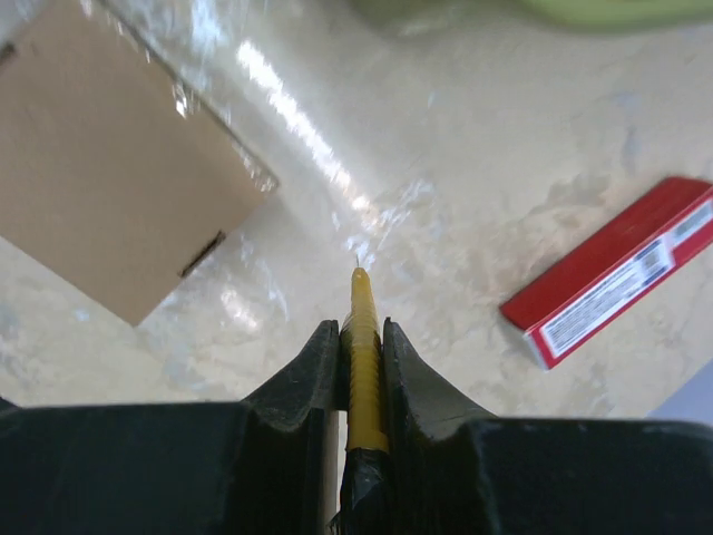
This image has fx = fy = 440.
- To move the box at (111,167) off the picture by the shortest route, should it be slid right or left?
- left
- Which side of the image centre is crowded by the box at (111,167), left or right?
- left
